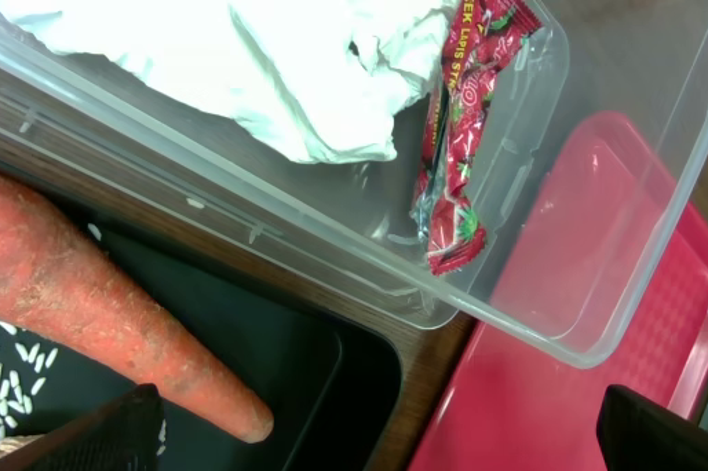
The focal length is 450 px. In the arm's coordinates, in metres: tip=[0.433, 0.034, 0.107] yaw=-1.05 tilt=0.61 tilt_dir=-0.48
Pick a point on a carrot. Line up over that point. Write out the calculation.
Carrot: at (30, 274)
Where the gripper would land: (249, 294)
Gap right in the picture ≈ -0.069 m
Gap up in the picture ≈ 0.021 m
Picture right, in the arm's axes = (cos(yaw), sin(yaw)) = (cos(-1.05), sin(-1.05)) = (0.498, -0.867)
Picture up, in the arm's axes = (-sin(yaw), cos(yaw)) = (0.867, 0.498)
Move = gap right × picture right + gap up × picture up = -0.069 × (0.498, -0.867) + 0.021 × (0.867, 0.498) = (-0.016, 0.070) m
Target = tip + move = (0.433, 0.034) + (-0.016, 0.070) = (0.417, 0.104) m
Distance to move = √((-0.016)² + 0.070²) = 0.072 m
Lined up already (within 0.02 m)? 0.072 ≥ 0.02, so no
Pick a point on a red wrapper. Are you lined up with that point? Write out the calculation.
Red wrapper: at (492, 25)
Where the gripper would land: (249, 294)
Gap right in the picture ≈ 0.096 m
Gap up in the picture ≈ 0.115 m
Picture right, in the arm's axes = (cos(yaw), sin(yaw)) = (cos(-1.05), sin(-1.05)) = (0.498, -0.867)
Picture up, in the arm's axes = (-sin(yaw), cos(yaw)) = (0.867, 0.498)
Move = gap right × picture right + gap up × picture up = 0.096 × (0.498, -0.867) + 0.115 × (0.867, 0.498) = (0.148, -0.026) m
Target = tip + move = (0.433, 0.034) + (0.148, -0.026) = (0.581, 0.008) m
Distance to move = √(0.148² + (-0.026)²) = 0.150 m
Lined up (within 0.02 m)? 0.150 ≥ 0.02, so no
